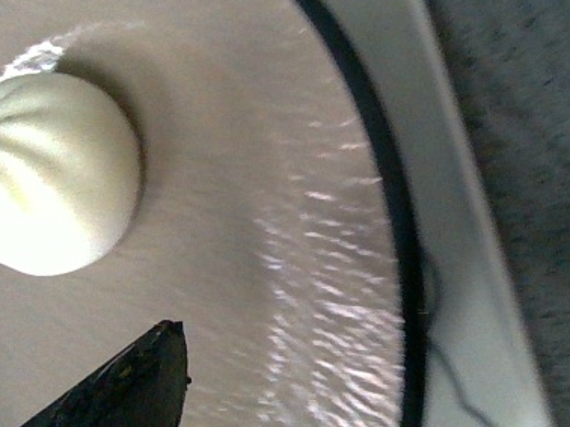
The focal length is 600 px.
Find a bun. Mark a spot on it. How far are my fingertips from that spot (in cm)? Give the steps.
Where the fingertips would meet: at (417, 341), depth ≈ 10.0 cm
Bun: at (45, 192), depth ≈ 16.5 cm
Ahead = object depth − fingertip depth = 16.5 − 10.0 = 6.5 cm
Right of the fingertips ≈ -9.7 cm
Down from the fingertips ≈ -2.6 cm
Total distance = √(ahead² + right² + down²) = √(6.5² + (-9.7)² + (-2.6)²) = 12.0 cm
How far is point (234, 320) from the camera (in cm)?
17.7
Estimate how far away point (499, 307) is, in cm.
15.4
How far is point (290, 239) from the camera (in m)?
0.17
